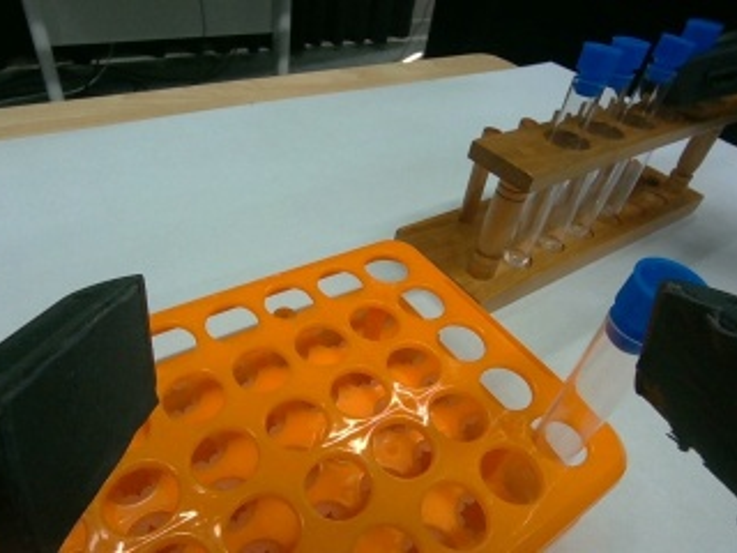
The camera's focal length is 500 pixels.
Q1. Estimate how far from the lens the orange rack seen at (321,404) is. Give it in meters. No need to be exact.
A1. 0.15 meters.

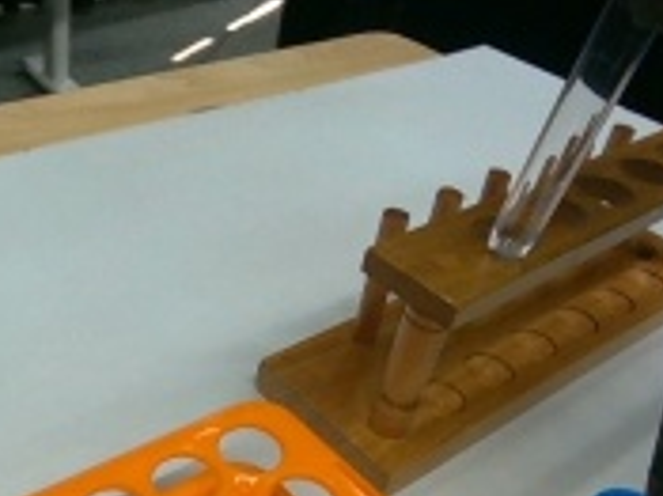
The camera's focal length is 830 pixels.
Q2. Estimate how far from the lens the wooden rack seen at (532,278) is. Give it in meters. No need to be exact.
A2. 0.27 meters.

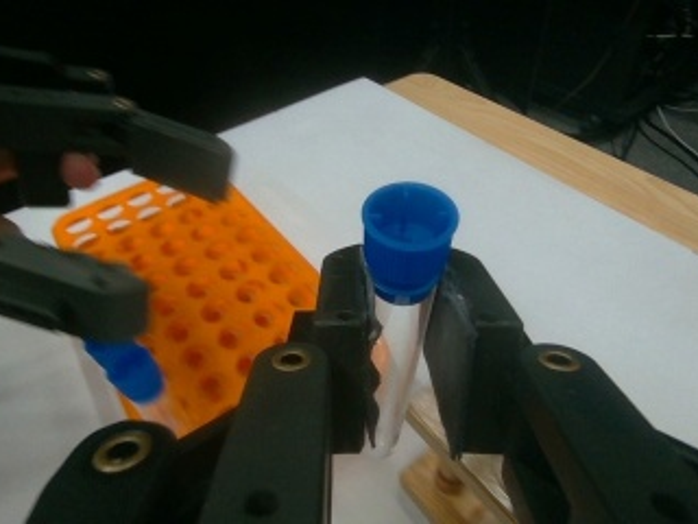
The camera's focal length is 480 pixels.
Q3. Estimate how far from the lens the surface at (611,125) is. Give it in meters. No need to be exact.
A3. 1.52 meters.

